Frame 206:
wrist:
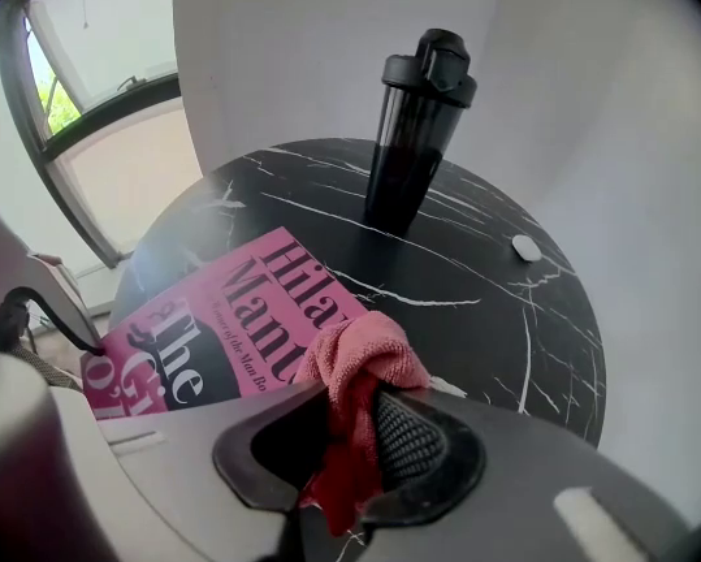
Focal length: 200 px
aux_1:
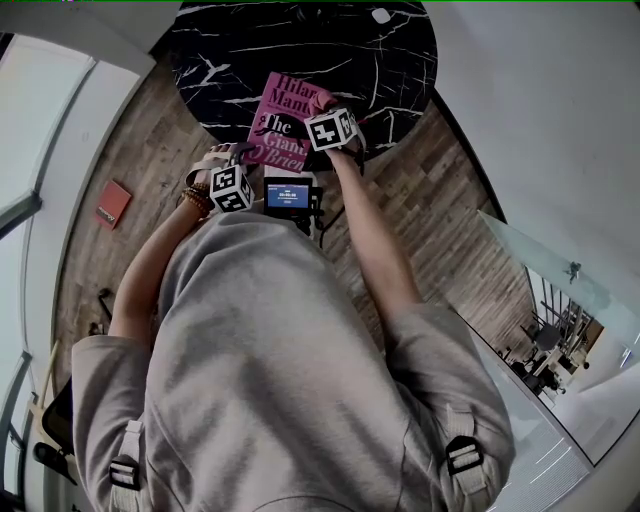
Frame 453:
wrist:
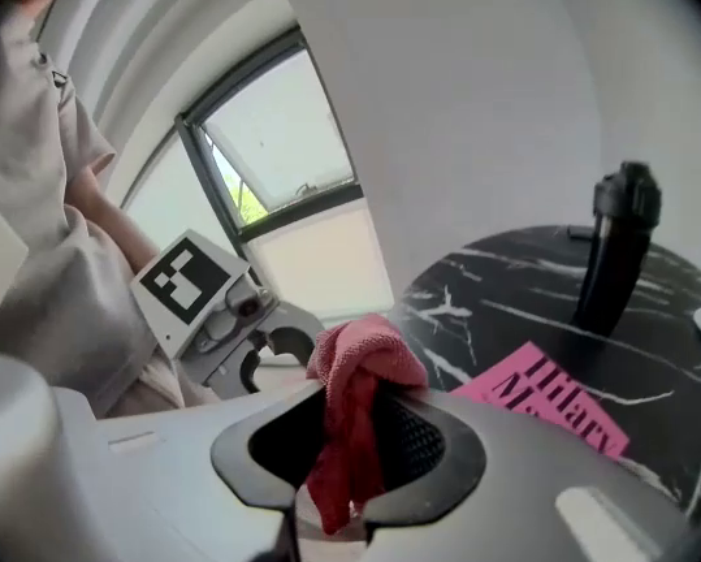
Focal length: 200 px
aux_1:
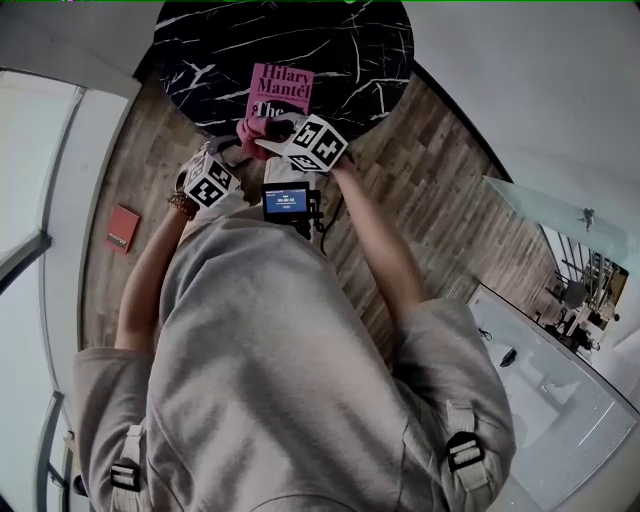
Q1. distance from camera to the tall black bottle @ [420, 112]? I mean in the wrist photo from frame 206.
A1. 13.8 cm

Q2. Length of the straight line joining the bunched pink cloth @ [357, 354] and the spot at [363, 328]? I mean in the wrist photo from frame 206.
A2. 1.7 cm

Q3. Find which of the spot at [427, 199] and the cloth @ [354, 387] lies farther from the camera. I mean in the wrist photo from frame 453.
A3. the spot at [427, 199]

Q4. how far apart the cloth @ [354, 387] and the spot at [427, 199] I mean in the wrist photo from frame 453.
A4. 71.6 cm

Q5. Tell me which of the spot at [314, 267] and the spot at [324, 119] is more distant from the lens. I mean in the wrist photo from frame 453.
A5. the spot at [314, 267]

